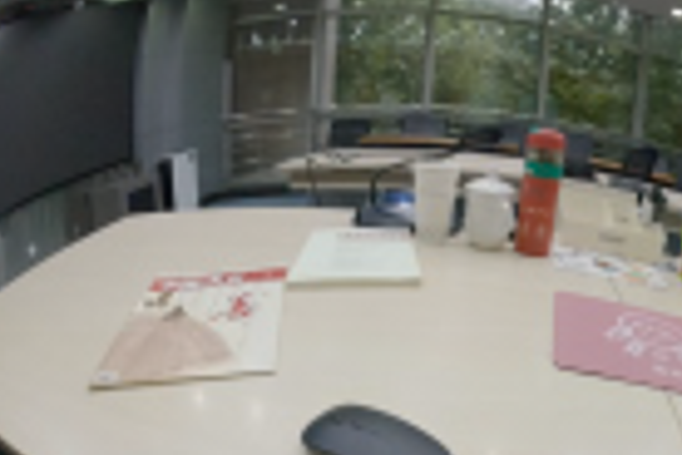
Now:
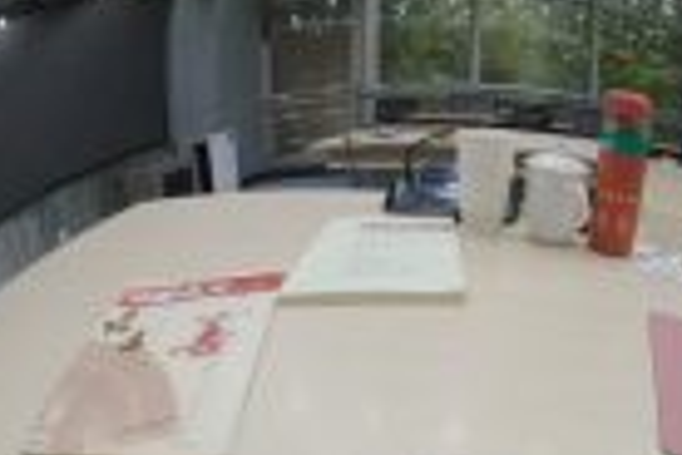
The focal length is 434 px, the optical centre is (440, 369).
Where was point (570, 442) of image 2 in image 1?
[491, 359]
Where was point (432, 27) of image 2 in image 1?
[387, 47]
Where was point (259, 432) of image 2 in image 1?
[292, 358]
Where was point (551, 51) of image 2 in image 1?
[502, 71]
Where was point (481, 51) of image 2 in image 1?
[435, 71]
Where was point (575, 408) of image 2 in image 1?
[495, 342]
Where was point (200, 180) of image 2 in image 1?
[162, 199]
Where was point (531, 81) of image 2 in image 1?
[482, 101]
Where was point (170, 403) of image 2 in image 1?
[222, 345]
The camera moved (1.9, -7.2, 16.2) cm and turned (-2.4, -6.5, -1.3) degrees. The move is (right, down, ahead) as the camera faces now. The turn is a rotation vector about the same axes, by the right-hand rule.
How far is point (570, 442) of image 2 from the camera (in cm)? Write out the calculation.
Match in image 1: (491, 359)
Lens distortion: small
Corrected for the turn = (491, 359) rotated by (2.4, 6.5, 1.3) degrees = (542, 342)
Parallax in y = 342 - 442 = -100 px
Pixels from centre = 342 - 369 = -27 px
Depth = (focal length * move down - pixels from centre * move ahead) / parallax = (434 * (-7.2) - (-27) * 16.2) / (-100) = (-3124.8 - (-437.4)) / (-100) = -2687.4 / (-100) = 26.9 cm
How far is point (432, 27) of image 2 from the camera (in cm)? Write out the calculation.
Match in image 1: (387, 47)
Lens distortion: too large to triangulate
Estimated depth: about 385.7 cm
